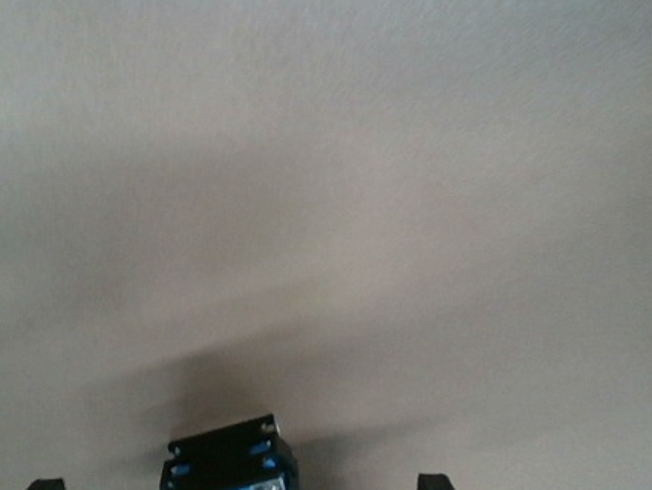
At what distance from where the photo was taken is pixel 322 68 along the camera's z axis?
0.467 feet

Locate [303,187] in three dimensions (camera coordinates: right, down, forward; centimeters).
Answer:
(-0.6, -1.4, 15.0)

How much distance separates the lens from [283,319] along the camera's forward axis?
16.0 cm

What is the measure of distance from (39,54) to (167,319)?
2.81 inches

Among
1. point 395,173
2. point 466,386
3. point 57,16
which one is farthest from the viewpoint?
point 466,386

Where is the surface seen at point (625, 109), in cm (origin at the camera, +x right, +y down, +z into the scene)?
(7.6, -3.4, 15.7)

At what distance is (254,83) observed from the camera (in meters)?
0.141

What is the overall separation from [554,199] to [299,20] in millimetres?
81

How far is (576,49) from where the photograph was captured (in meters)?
0.151

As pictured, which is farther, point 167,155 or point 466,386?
point 466,386

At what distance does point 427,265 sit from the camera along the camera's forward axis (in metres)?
0.162

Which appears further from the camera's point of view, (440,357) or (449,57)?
(440,357)

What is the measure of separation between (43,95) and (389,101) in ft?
0.268

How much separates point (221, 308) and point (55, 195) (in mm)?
50

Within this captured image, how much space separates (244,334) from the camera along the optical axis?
0.160 m

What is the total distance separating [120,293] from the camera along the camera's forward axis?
151 mm

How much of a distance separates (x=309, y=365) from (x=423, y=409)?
38 millimetres

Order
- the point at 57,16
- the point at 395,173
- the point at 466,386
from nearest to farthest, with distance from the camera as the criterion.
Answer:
1. the point at 57,16
2. the point at 395,173
3. the point at 466,386

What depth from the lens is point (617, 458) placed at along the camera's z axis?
0.193 m

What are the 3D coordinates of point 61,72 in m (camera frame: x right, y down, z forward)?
(-0.061, -0.040, 0.133)

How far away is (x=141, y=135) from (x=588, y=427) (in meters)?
0.157

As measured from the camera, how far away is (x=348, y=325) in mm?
164
